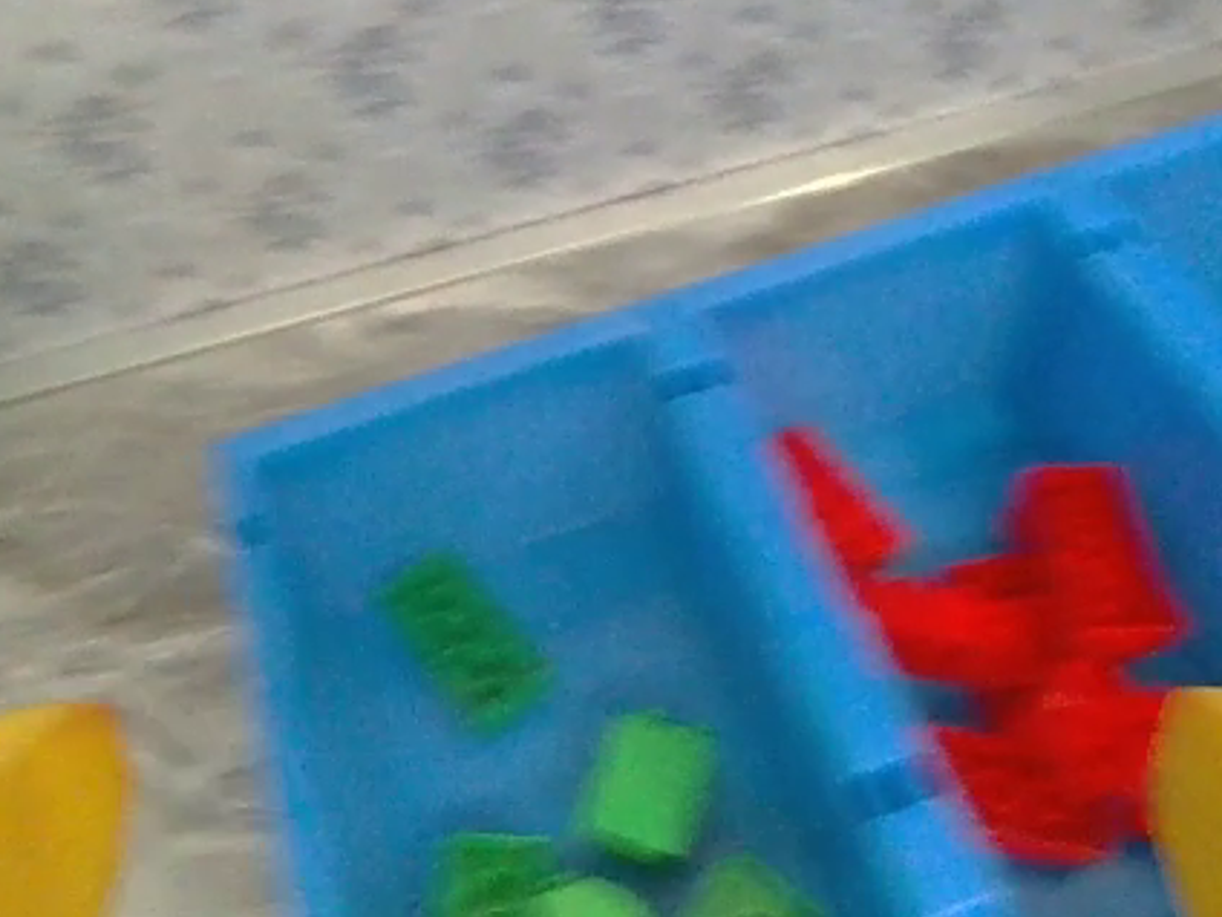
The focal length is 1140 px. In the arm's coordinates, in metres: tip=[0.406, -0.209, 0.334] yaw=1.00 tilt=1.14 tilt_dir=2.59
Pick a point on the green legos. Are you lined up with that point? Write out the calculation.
Green legos: at (647, 788)
Going straight down, the gripper lands: below the picture
Error right in the picture: about -0.009 m
Error up in the picture: about 0.086 m
Picture right, in the arm's axes = (cos(yaw), sin(yaw)) = (cos(1.00), sin(1.00)) = (0.540, 0.841)
Picture up, in the arm's axes = (-sin(yaw), cos(yaw)) = (-0.841, 0.540)
Move = error right * picture right + error up * picture up = -0.009 * (0.540, 0.841) + 0.086 * (-0.841, 0.540) = (-0.077, 0.039) m
New position = tip + move = (0.406, -0.209) + (-0.077, 0.039) = (0.329, -0.170) m
Distance to move = sqrt((-0.077)^2 + 0.039^2) = 0.086 m
Lined up (within 0.02 m)? 0.086 >= 0.02, so no
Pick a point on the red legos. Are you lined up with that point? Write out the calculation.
Red legos: at (1038, 641)
Going straight down, the gripper lands: below the picture
Error right in the picture: about 0.127 m
Error up in the picture: about 0.137 m
Picture right, in the arm's axes = (cos(yaw), sin(yaw)) = (cos(1.00), sin(1.00)) = (0.540, 0.841)
Picture up, in the arm's axes = (-sin(yaw), cos(yaw)) = (-0.841, 0.540)
Move = error right * picture right + error up * picture up = 0.127 * (0.540, 0.841) + 0.137 * (-0.841, 0.540) = (-0.047, 0.181) m
New position = tip + move = (0.406, -0.209) + (-0.047, 0.181) = (0.359, -0.028) m
Distance to move = sqrt((-0.047)^2 + 0.181^2) = 0.187 m
Lined up (within 0.02 m)? 0.187 >= 0.02, so no
